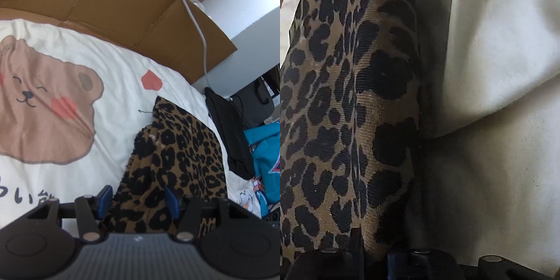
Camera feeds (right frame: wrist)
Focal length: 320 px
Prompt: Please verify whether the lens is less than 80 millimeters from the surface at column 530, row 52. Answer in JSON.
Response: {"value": false}

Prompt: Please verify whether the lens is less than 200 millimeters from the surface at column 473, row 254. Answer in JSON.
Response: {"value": true}

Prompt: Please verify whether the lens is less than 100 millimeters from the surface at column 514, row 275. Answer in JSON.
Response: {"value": true}

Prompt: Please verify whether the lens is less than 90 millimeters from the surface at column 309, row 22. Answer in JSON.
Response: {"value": false}

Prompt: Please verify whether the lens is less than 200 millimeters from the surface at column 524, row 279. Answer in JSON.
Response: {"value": true}

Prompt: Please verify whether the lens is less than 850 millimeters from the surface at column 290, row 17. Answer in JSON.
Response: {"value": true}

